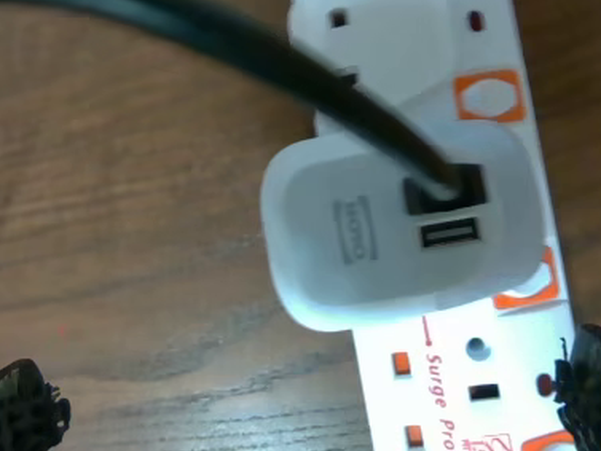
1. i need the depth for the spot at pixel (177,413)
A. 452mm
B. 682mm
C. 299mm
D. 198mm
D
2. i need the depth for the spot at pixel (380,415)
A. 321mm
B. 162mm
B
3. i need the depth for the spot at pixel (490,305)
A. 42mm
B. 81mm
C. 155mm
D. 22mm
C
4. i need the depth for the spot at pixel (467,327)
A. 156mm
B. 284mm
A
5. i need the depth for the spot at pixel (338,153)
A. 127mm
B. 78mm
A
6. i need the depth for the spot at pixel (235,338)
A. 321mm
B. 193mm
B
